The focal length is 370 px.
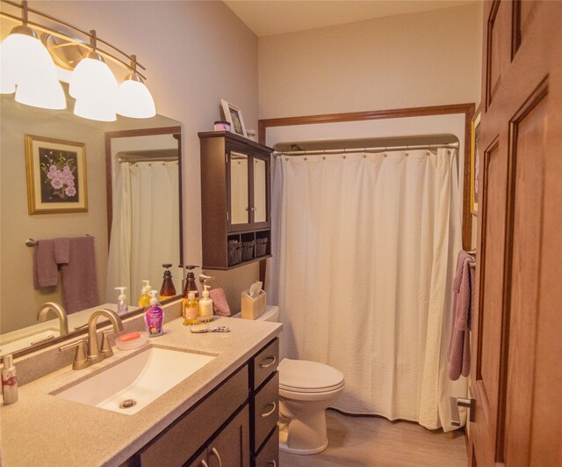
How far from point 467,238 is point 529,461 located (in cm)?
206

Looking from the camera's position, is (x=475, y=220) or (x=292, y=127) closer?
(x=475, y=220)

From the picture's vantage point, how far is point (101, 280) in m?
1.49

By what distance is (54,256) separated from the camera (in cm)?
130

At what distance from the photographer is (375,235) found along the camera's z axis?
2.60m

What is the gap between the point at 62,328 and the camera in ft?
4.29

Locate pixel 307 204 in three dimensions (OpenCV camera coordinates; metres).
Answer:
(0.20, -0.22, 2.76)

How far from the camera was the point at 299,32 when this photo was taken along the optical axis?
2.71 m

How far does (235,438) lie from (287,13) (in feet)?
8.12

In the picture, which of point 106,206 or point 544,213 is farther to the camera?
point 106,206

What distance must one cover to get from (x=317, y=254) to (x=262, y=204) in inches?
22.9

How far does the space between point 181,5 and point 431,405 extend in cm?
282

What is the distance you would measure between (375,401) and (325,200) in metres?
1.47

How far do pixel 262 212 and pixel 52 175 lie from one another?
1435 mm

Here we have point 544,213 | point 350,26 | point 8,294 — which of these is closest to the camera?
point 544,213

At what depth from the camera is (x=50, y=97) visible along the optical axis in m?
1.24

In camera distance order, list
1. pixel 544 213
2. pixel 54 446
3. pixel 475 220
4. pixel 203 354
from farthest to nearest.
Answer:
1. pixel 475 220
2. pixel 203 354
3. pixel 54 446
4. pixel 544 213

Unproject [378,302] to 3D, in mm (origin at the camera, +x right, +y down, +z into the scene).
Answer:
(681, 487, 2598)

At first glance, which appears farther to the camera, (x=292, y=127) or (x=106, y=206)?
(x=292, y=127)

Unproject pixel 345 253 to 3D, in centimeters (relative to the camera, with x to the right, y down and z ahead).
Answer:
(47, 15, 267)

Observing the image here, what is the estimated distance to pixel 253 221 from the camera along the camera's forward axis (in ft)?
7.82

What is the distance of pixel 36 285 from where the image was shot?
124 cm

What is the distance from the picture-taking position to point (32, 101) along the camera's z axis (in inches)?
46.6
